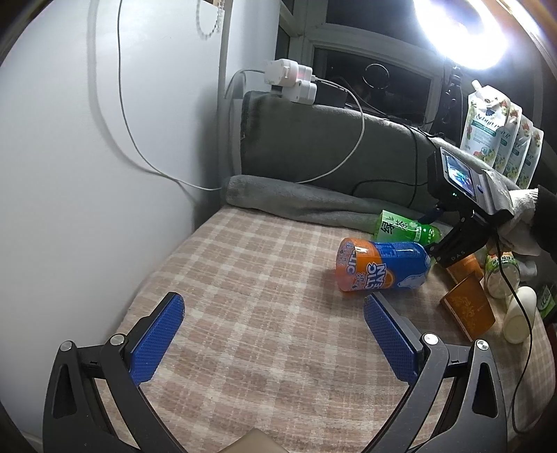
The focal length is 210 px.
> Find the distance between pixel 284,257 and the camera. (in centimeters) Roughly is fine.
29 cm
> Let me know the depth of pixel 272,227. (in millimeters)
347 mm
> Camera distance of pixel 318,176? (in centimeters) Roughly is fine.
37 cm
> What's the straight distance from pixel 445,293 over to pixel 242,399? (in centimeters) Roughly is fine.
32 cm
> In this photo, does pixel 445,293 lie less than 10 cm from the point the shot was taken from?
no
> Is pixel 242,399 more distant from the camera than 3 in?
yes
